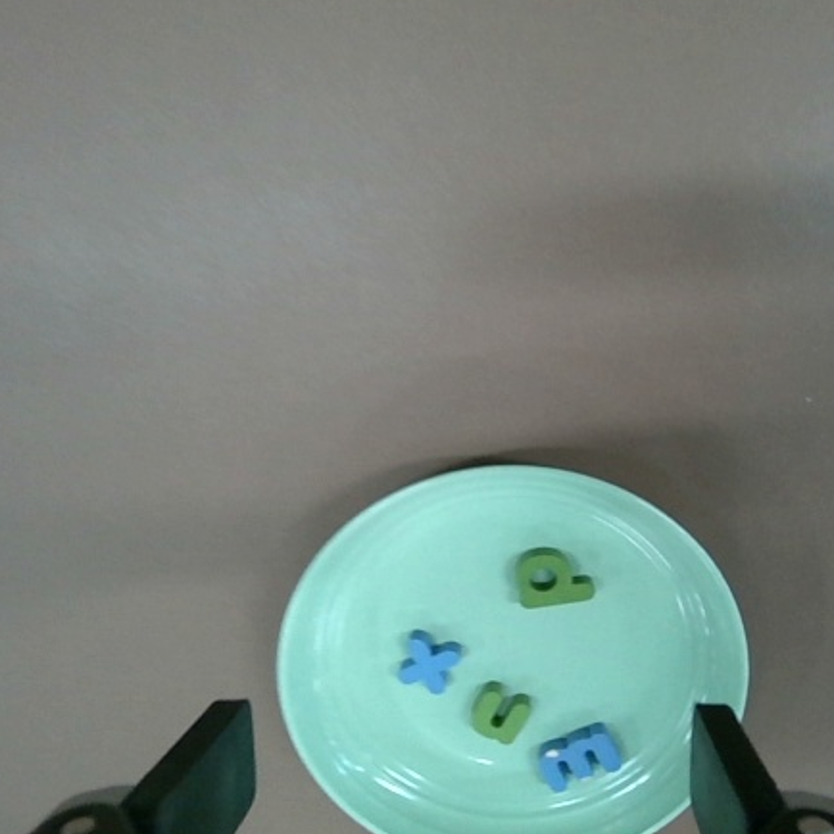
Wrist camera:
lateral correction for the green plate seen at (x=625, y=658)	right
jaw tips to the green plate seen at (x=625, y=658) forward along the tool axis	172 mm
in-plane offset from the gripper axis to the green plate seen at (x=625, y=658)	right 58 mm, then down 42 mm
